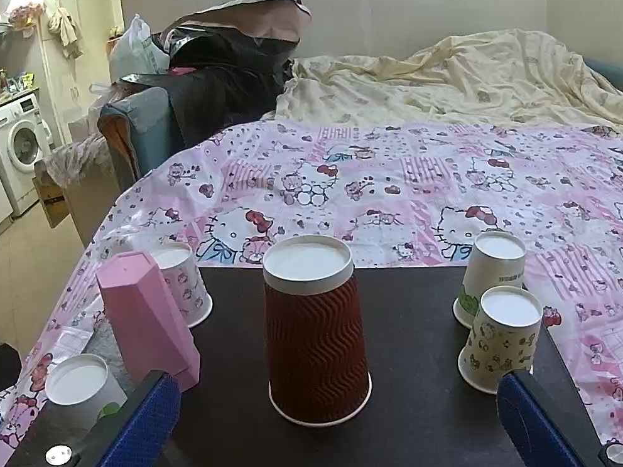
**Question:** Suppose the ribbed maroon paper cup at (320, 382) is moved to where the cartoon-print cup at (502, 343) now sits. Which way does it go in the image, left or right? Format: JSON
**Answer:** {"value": "right"}

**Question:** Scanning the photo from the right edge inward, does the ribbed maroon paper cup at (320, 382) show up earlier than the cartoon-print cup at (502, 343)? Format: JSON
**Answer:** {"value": "no"}

